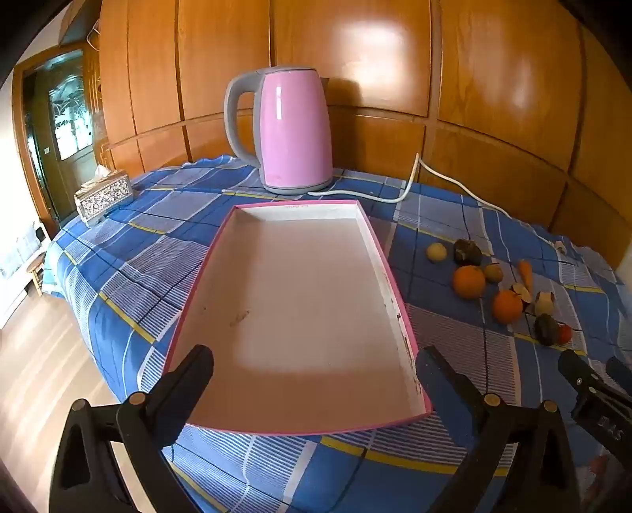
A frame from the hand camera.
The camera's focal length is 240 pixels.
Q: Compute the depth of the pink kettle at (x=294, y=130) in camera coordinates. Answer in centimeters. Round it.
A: 36 cm
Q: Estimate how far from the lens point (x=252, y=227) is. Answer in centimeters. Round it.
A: 34 cm
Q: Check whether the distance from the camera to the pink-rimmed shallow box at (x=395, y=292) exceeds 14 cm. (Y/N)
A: Y
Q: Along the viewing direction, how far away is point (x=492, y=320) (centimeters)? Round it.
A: 22 cm
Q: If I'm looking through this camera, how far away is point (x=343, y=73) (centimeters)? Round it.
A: 40 cm
